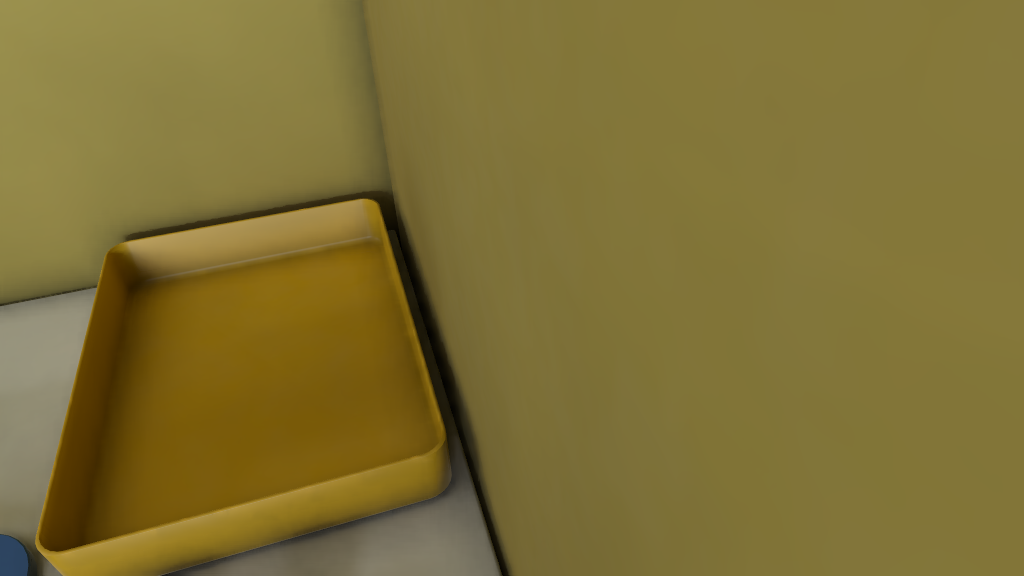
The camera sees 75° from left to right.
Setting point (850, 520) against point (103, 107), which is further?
point (103, 107)

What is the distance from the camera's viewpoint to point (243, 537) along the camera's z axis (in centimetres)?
47.9

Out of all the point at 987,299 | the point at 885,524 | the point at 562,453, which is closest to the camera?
the point at 987,299

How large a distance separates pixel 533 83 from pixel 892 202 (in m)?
0.127

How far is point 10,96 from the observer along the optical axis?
59.7 cm

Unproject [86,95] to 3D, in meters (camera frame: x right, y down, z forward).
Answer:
(-0.393, -0.178, 0.615)

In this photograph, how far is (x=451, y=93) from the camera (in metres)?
0.303

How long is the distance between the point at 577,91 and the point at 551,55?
0.058 ft

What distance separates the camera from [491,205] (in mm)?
272

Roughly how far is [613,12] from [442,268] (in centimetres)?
35.5

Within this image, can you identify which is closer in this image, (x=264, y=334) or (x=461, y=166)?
(x=461, y=166)

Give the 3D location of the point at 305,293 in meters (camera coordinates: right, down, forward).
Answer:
(-0.220, 0.006, 0.710)

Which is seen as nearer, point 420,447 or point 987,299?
point 987,299

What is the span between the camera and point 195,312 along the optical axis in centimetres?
69.1

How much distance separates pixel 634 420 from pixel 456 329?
12.40 inches

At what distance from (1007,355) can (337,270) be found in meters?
0.717

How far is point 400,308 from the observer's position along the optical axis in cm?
68.5

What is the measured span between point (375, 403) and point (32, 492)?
0.912 ft

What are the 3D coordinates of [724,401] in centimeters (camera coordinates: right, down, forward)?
(3.8, 2.0, 11.9)

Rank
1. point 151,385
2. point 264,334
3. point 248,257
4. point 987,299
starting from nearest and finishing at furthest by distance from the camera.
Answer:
1. point 987,299
2. point 151,385
3. point 264,334
4. point 248,257

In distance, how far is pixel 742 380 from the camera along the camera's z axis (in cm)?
11.1

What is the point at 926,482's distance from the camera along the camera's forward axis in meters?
0.077

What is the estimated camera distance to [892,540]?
0.277ft
